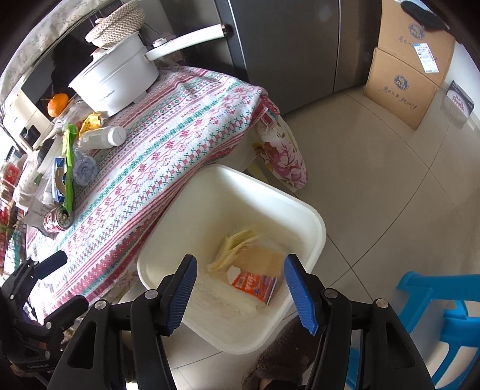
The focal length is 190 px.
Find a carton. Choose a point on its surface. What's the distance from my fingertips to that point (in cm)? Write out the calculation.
Where the fingertips would meet: at (242, 262), depth ≈ 12.9 cm
Carton: at (255, 285), depth ≈ 40.3 cm
Forward = object depth - fingertip depth = 40.3 - 12.9 = 27.4 cm
Right of the fingertips ≈ 3.2 cm
Down from the fingertips ≈ 13.5 cm
Straight-line distance = sqrt(forward^2 + right^2 + down^2) = sqrt(27.4^2 + 3.2^2 + 13.5^2) = 30.7 cm
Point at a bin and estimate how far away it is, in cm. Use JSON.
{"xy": [312, 216], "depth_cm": 22.9}
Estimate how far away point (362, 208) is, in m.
0.470
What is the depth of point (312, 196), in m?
0.508
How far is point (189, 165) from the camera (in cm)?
23.8
